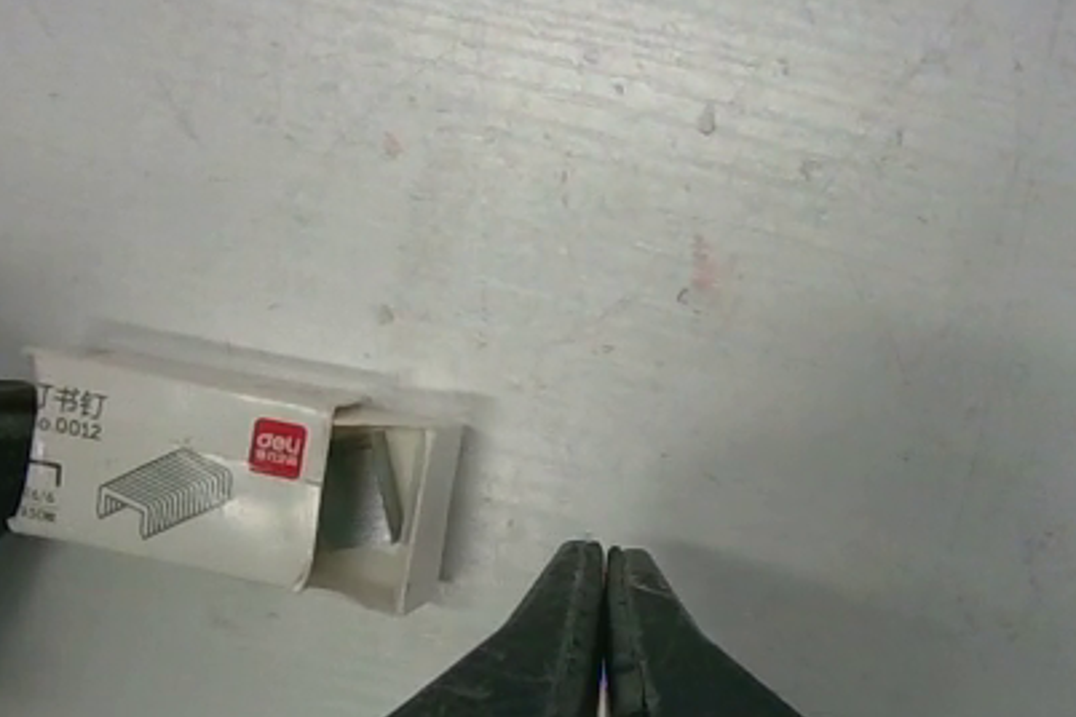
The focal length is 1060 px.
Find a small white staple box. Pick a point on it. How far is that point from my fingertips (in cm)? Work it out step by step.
Where the fingertips would meet: pixel (603, 567), depth ~ 14.9 cm
Small white staple box: pixel (258, 466), depth ~ 16.3 cm
Ahead = object depth - fingertip depth = 16.3 - 14.9 = 1.4 cm
Right of the fingertips ~ -5.4 cm
Down from the fingertips ~ -1.4 cm
Straight-line distance = sqrt(ahead**2 + right**2 + down**2) = sqrt(1.4**2 + (-5.4)**2 + (-1.4)**2) = 5.8 cm
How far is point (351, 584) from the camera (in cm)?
17.5
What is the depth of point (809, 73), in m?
0.157
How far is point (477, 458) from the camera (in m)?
0.174
